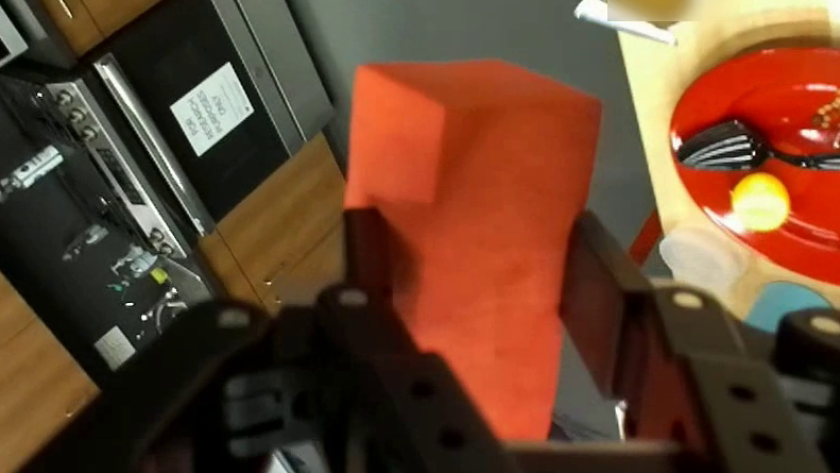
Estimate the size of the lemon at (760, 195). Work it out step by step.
Physical size ≈ 5.6 cm
Endpoints: (760, 172), (760, 231)
Apparent size = 231 - 172 = 59 px
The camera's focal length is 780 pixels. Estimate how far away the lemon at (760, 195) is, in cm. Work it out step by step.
Depth = focal length × physical size / apparent size = 780 × 5.6 / 59 = 74.0 cm
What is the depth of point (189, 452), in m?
0.097
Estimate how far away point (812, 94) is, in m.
0.626
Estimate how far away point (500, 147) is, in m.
0.149
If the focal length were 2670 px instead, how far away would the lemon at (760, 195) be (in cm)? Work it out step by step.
Depth = focal length × physical size / apparent size = 2670 × 5.6 / 59 = 253.4 cm
